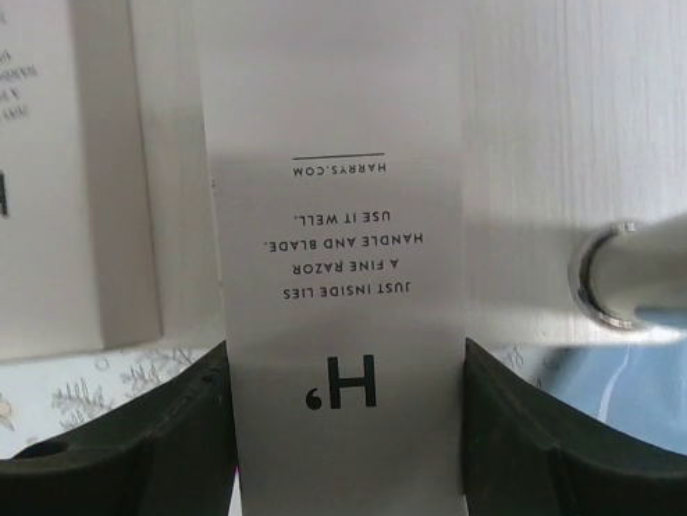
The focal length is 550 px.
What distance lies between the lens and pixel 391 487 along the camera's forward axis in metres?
0.126

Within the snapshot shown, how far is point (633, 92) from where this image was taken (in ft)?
0.503

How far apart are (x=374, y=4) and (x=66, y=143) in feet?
0.288

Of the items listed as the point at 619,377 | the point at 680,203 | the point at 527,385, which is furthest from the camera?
the point at 619,377

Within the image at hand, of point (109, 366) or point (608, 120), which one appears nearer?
point (608, 120)

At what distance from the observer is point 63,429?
25.0 cm

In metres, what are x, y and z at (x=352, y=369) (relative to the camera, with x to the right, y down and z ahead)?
(0.002, 0.025, 0.123)

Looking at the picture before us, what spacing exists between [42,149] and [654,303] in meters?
0.154

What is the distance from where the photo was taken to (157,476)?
7.8 centimetres

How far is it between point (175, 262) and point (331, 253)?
7.3cm

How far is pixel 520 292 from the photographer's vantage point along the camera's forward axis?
0.156m

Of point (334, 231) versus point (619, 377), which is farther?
point (619, 377)

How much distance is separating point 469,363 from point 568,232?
0.186 ft

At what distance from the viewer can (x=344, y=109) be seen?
0.392 ft

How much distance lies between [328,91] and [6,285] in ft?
0.330

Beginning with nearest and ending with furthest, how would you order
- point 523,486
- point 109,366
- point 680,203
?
point 523,486 < point 680,203 < point 109,366

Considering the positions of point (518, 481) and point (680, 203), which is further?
point (680, 203)

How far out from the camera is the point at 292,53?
11.8cm

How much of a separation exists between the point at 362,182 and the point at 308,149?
0.045 feet

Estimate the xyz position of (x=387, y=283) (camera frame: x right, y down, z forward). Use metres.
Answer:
(0.010, 0.006, 0.122)

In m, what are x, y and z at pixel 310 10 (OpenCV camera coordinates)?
(-0.007, -0.052, 0.118)

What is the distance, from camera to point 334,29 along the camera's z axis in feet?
0.387

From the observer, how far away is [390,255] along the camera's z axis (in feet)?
0.399
